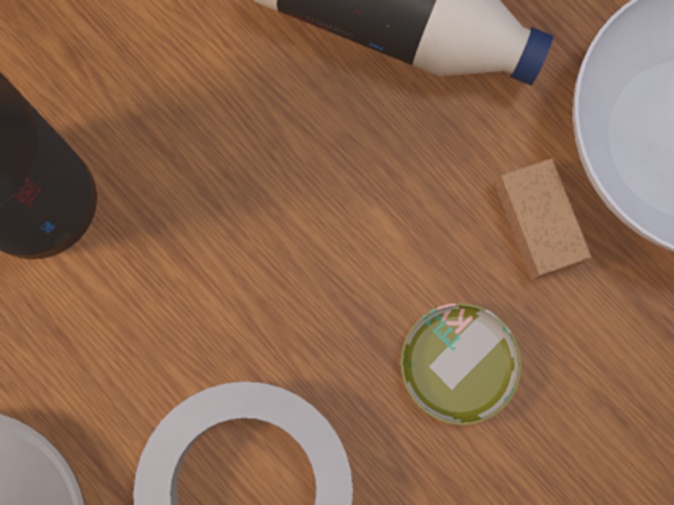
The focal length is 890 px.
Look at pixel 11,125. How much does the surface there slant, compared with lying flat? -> 59°.
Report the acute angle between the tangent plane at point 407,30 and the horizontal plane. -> 50°.
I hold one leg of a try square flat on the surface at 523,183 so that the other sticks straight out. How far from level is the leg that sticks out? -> 90°.
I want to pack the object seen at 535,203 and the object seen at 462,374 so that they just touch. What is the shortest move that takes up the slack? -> 0.031 m.
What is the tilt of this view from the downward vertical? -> 10°.
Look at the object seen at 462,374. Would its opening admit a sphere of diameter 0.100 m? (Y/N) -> N.
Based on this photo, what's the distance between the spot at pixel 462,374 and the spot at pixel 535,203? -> 0.104 m.
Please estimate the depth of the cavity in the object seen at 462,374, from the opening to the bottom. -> 0.009 m.
